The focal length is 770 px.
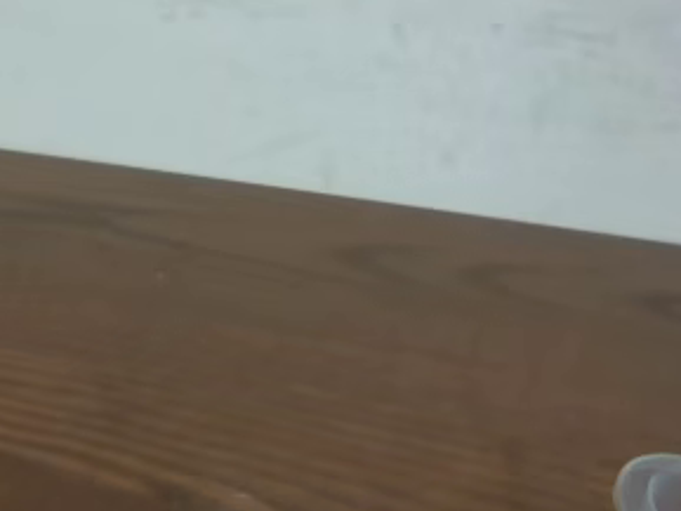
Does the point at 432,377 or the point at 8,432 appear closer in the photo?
the point at 8,432

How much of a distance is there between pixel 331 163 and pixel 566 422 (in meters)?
0.283

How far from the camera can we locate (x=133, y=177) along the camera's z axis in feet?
2.000

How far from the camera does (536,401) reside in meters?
0.419

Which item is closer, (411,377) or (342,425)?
(342,425)

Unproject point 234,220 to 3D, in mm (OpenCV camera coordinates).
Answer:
(-80, -26, 561)

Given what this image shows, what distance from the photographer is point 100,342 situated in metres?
0.405

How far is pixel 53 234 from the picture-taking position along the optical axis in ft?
1.666

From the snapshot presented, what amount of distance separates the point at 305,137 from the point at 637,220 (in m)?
0.253

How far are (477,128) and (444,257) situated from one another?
0.344 ft

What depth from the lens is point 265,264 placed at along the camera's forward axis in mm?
509

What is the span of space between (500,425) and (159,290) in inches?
8.31

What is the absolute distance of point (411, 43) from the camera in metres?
0.563

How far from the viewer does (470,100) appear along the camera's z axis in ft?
1.897

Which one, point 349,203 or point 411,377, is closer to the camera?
point 411,377

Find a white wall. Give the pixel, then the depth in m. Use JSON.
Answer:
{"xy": [397, 38], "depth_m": 0.562}

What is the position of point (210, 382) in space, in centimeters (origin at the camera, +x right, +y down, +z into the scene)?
(-6.8, 6.6, 39.1)

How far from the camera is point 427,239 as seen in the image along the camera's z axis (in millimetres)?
572
